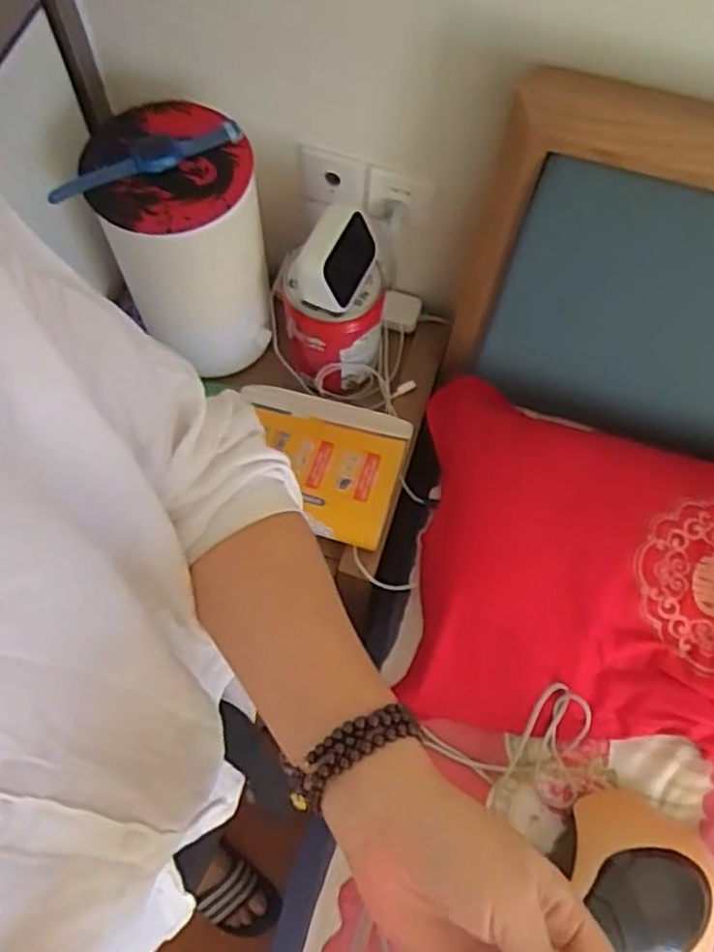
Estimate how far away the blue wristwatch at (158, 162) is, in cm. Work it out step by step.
Endpoints: (49, 192), (244, 135)
True span: about 22.8 cm
Span in pixels = sqrt((244 - 49)^2 + (192 - 135)^2) = 203 px
Focal length: about 730 px
Depth = focal length * true span / span in pixels = 730 * 22.8 / 203 = 82.0 cm
